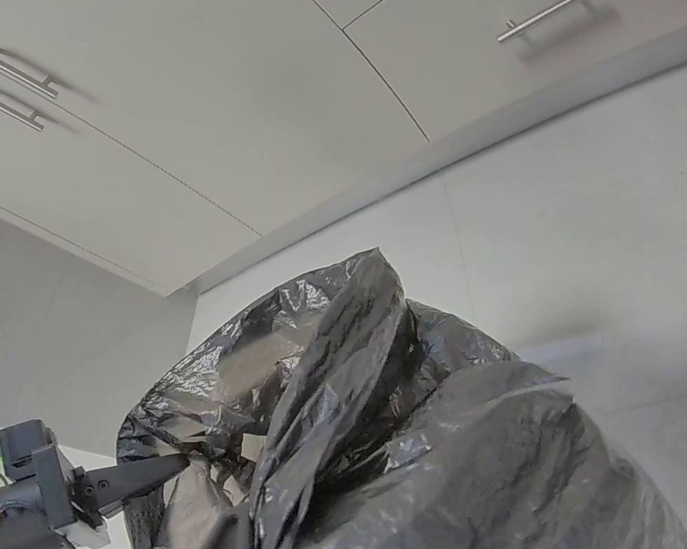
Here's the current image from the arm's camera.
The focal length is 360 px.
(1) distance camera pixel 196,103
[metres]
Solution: Roughly 0.465 metres from the viewpoint.
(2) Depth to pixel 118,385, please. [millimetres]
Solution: Pixel 118,385 sits about 695 millimetres away.
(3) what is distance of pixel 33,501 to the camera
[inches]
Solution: Estimated at 5.1 inches.
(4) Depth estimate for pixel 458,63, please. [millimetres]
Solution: About 440 millimetres from the camera.
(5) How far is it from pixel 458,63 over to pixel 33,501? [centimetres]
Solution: They're about 60.3 centimetres apart.
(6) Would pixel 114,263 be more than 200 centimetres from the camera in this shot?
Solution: No
